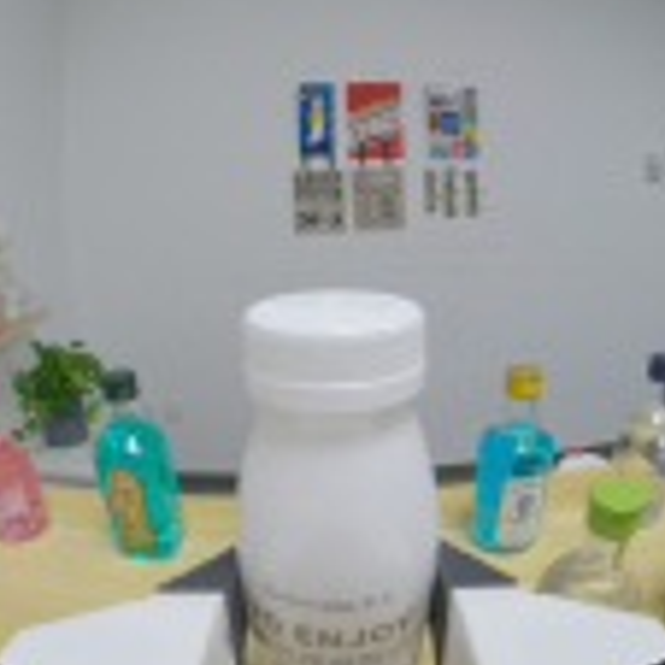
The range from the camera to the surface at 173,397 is 208 centimeters.
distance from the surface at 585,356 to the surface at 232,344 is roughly 153 centimeters
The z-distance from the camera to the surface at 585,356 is 211 centimeters.
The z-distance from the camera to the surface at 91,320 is 198 centimeters.
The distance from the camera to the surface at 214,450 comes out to 215 centimeters.
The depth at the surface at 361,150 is 184 centimeters.
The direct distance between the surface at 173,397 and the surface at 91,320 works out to 47 centimeters.
